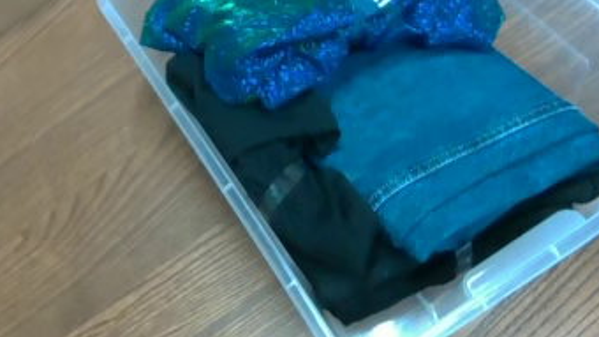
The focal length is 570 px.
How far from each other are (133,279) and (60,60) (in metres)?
0.280

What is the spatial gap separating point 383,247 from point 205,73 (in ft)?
0.586

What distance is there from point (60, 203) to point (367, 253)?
1.070ft

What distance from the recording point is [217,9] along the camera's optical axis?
42.0 centimetres

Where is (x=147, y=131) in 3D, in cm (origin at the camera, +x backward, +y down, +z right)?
(-57.0, -3.7, -15.4)

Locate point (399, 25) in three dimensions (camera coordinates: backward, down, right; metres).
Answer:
(-0.428, -0.101, 0.070)

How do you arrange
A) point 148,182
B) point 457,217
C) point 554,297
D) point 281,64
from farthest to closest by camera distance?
point 148,182 → point 554,297 → point 281,64 → point 457,217

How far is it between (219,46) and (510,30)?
233mm

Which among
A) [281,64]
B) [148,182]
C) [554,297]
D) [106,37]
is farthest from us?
[106,37]

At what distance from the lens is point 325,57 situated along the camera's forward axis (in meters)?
0.414

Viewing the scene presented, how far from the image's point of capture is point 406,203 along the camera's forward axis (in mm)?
382

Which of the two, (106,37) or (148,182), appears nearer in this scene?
(148,182)

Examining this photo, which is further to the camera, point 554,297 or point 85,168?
point 85,168

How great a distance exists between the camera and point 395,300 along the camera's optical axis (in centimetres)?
41.8

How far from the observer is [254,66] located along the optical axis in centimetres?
40.0

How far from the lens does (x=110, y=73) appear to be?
0.611 m

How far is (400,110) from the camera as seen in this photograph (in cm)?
43.2

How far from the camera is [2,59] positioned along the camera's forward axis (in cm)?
64.4

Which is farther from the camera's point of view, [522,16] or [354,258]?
[522,16]

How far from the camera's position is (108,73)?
611 mm

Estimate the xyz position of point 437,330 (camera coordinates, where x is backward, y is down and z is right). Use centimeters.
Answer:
(-31.5, 8.9, 7.6)

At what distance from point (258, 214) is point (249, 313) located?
13.9 centimetres

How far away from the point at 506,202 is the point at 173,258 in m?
0.282
